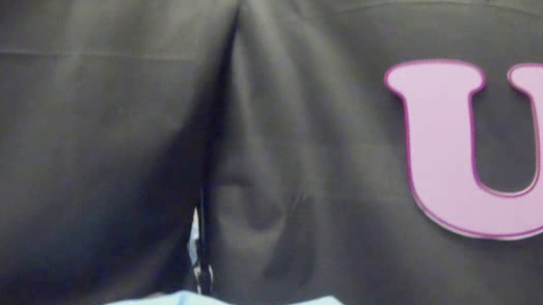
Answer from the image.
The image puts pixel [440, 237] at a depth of 45.5cm.
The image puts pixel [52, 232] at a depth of 31.3cm.
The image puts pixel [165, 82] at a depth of 47.2cm.
